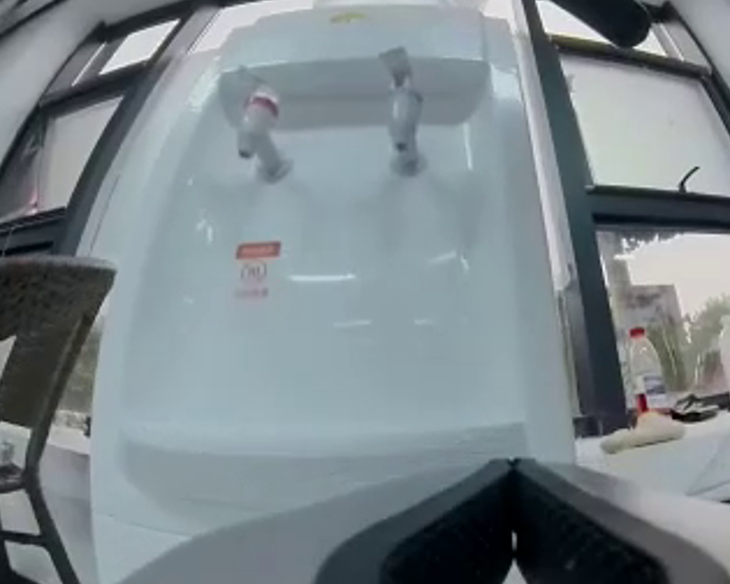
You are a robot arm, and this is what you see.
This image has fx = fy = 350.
> Does the camera see the taps at (256, 123) from a shorter distance than pixel (650, 286)? True or false?
True
> Is pixel (457, 376) less than 0.3 meters from the camera? True or false?
True
> What's the depth of pixel (721, 279) in this frame? (Unit: meters)
0.732 meters
> depth of pixel (441, 188)
(Unit: meters)
0.248 meters
> What's the camera's distance to pixel (358, 353)? (Unit: meters)
0.216 meters
